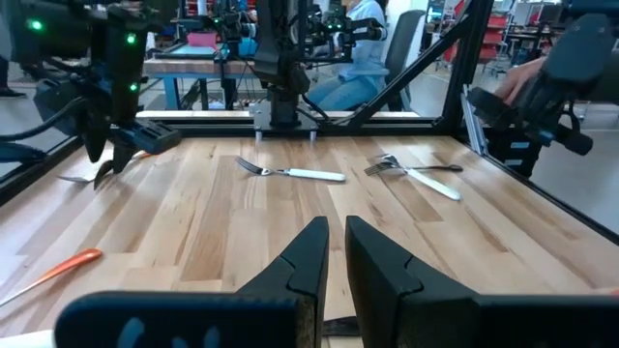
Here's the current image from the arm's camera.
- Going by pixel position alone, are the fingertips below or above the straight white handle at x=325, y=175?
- below
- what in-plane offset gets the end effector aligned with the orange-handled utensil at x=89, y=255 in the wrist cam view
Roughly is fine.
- left 229 millimetres and down 122 millimetres
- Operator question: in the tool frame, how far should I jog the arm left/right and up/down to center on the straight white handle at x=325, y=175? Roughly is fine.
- right 10 millimetres and down 107 millimetres
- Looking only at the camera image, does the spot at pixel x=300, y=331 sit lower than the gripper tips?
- yes
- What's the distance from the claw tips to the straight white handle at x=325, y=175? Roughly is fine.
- 373 millimetres
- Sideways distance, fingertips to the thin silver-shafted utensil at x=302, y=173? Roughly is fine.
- left 26 millimetres
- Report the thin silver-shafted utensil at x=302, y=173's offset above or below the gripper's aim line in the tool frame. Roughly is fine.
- down 106 millimetres
